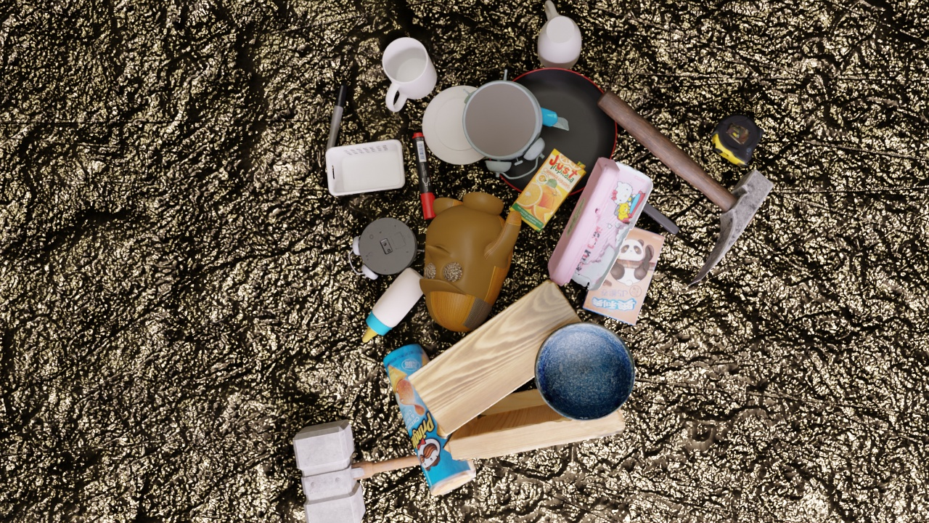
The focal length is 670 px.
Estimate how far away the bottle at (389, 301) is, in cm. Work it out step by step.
Opposite edges: (419, 274), (363, 342)
True size across the line of sight ≈ 14.8 cm
Apparent size = √((419 − 363)² + (342 − 274)²) = 88 px
Distance = focal length × true size ÷ apparent size = 670 × 14.8 ÷ 88 = 112.7 cm
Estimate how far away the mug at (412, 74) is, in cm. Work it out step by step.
Opposite edges: (399, 38), (399, 111)
True size across the line of sight ≈ 12.1 cm
Apparent size = 111 − 38 = 73 px
Distance = focal length × true size ÷ apparent size = 670 × 12.1 ÷ 73 = 111.1 cm
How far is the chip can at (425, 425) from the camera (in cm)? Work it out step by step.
Opposite edges: (400, 347), (455, 488)
True size across the line of sight ≈ 24.0 cm
Apparent size = √((455 − 400)² + (488 − 347)²) = 151 px
Distance = focal length × true size ÷ apparent size = 670 × 24.0 ÷ 151 = 106.5 cm
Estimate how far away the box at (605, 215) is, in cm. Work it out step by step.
Opposite edges: (622, 163), (564, 285)
True size across the line of sight ≈ 20.6 cm
Apparent size = √((622 − 564)² + (285 − 163)²) = 135 px
Distance = focal length × true size ÷ apparent size = 670 × 20.6 ÷ 135 = 102.2 cm
